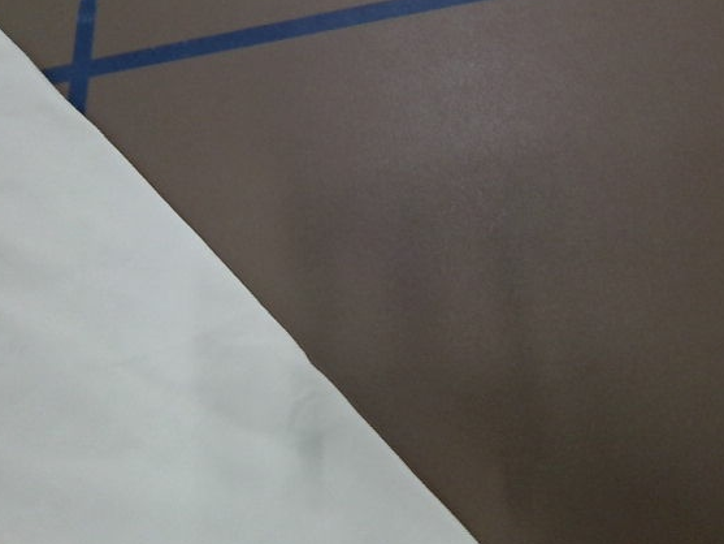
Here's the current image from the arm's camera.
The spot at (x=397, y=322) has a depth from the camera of 0.220 m.
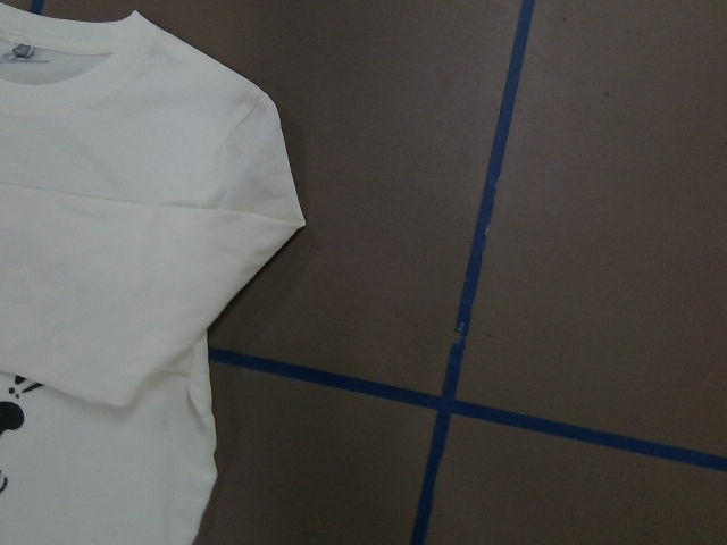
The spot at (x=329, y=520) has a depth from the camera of 0.372 m.
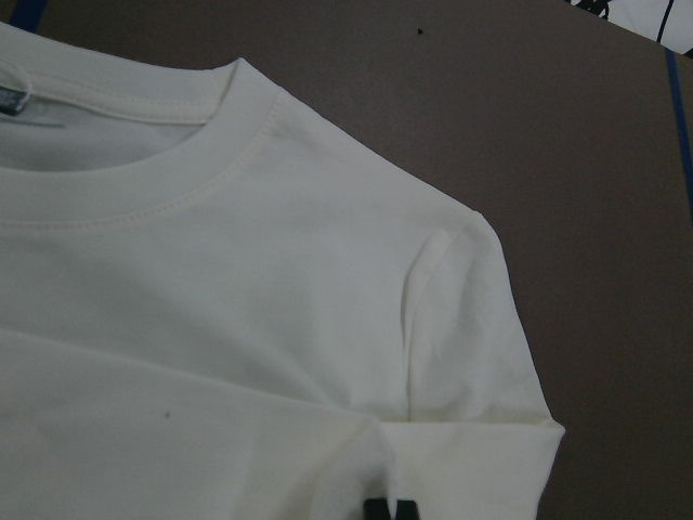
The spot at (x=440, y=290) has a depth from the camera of 0.245 m.
